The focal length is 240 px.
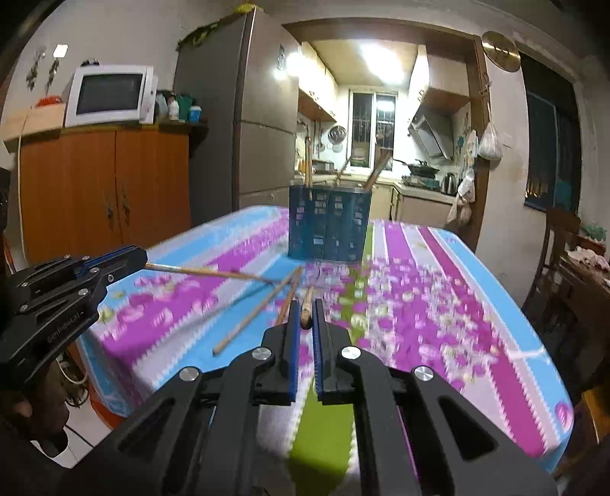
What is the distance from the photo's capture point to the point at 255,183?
1.121m

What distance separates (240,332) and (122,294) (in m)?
0.227

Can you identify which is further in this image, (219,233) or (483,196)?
(483,196)

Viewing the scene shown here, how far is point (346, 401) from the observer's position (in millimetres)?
63

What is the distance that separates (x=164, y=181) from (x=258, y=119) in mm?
541

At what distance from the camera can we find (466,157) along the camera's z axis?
1332mm

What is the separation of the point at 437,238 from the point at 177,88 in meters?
1.577

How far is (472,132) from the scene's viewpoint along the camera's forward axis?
120.4 centimetres

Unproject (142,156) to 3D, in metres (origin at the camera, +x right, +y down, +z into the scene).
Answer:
(-0.672, -0.389, 0.721)

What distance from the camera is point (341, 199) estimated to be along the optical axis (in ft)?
1.289

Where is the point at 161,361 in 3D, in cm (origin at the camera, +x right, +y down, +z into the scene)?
(-15.1, 11.4, 19.0)

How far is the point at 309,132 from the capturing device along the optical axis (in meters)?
3.236

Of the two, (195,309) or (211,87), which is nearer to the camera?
(195,309)

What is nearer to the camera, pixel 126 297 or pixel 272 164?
pixel 126 297

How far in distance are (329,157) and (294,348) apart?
3816mm

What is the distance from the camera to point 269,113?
1082mm

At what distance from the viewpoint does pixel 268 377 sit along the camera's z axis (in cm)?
6.8

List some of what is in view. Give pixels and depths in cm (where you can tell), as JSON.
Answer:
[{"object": "blue slotted utensil holder", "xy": [327, 225], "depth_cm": 41.4}, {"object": "wooden chopstick", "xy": [209, 272]}, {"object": "flowered tablecloth", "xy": [438, 267], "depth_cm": 44.4}]
